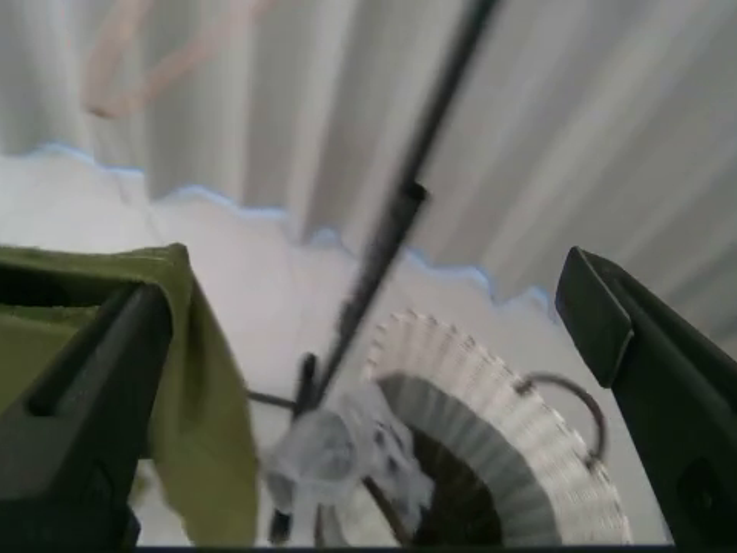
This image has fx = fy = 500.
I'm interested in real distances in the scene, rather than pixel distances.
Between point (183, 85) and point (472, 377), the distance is 0.912 meters.
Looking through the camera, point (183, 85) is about 1.130 meters away.
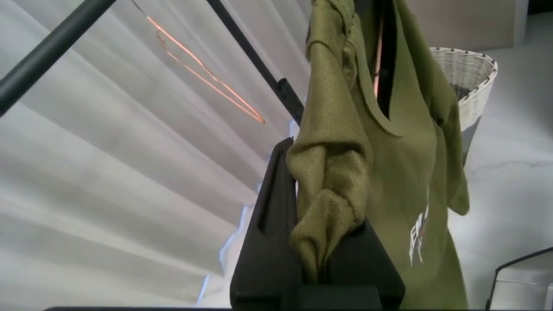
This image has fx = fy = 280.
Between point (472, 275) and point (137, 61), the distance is 1.330 meters.
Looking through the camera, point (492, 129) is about 1.100 meters away.
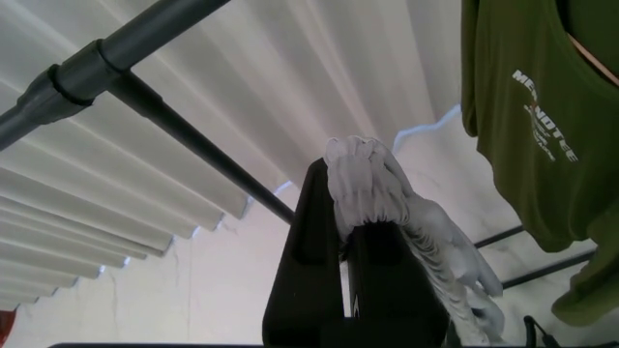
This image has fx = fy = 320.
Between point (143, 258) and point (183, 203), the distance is 0.578 meters.
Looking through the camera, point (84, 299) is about 1.808 meters away.
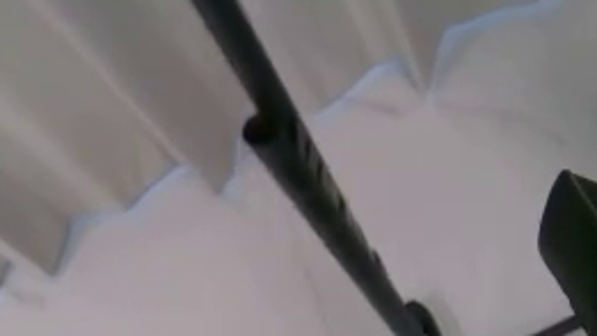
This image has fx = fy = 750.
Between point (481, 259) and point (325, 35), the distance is 0.453 meters.
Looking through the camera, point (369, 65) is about 1.381 meters away.
